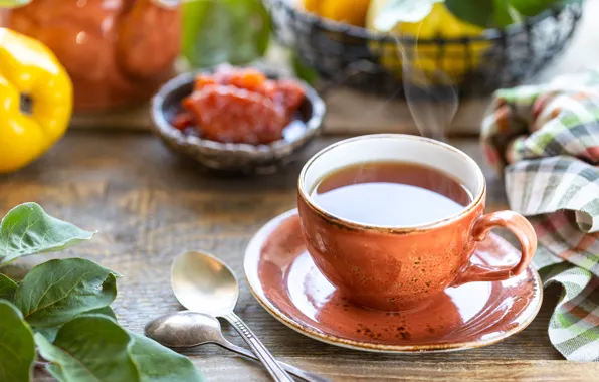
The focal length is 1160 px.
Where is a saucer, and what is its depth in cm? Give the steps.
Location: (387, 329)
Edge pixels: (248, 282), (534, 317)
Apparent span = sqrt((534 - 248)^2 + (317 - 282)^2) = 288 px
True span: about 14.5 cm
Distance = focal length * true span / apparent span = 1160 * 14.5 / 288 = 58.4 cm
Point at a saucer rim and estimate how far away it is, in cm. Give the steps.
Location: (376, 345)
Edge pixels: (249, 291), (521, 331)
Apparent span = sqrt((521 - 249)^2 + (331 - 291)^2) = 275 px
True span: about 13.1 cm
Distance = focal length * true span / apparent span = 1160 * 13.1 / 275 = 55.3 cm
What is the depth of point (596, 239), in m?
0.620
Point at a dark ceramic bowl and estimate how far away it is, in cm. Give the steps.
Location: (231, 150)
Edge pixels: (155, 124), (316, 136)
Apparent span = sqrt((316 - 155)^2 + (136 - 124)^2) = 161 px
True span: about 10.2 cm
Distance = focal length * true span / apparent span = 1160 * 10.2 / 161 = 73.5 cm
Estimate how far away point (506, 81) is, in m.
0.817
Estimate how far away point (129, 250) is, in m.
0.675
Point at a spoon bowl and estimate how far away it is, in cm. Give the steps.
Location: (185, 330)
Edge pixels: (145, 329), (221, 331)
Apparent span = sqrt((221 - 145)^2 + (331 - 329)^2) = 76 px
True span: about 3.8 cm
Distance = focal length * true span / apparent span = 1160 * 3.8 / 76 = 58.0 cm
